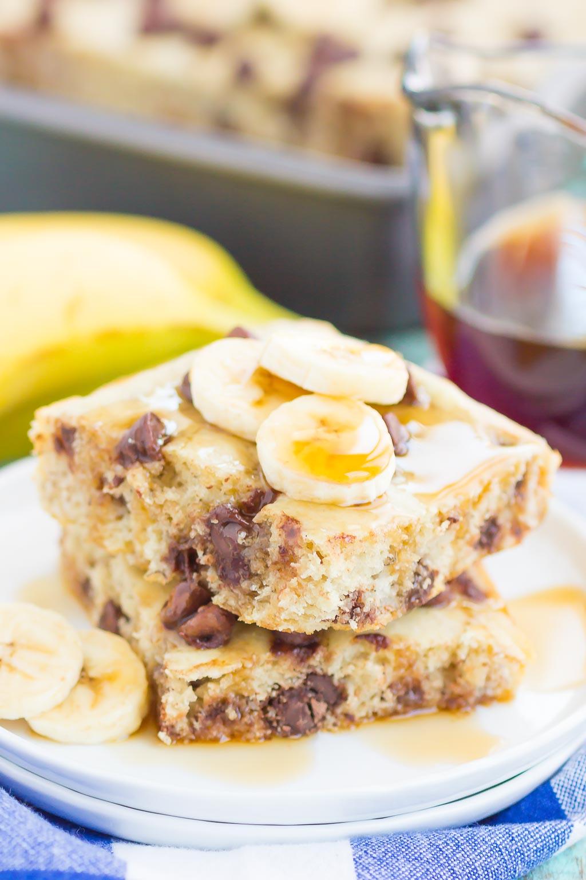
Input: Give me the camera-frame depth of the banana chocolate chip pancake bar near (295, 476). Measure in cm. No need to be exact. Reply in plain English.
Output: Looks like 28 cm.
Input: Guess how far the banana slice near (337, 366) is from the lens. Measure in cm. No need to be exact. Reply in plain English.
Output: Roughly 30 cm.
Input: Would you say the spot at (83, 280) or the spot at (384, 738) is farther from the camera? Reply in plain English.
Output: The spot at (83, 280) is more distant.
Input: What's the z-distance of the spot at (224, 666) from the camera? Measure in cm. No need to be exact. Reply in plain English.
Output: Approximately 29 cm.
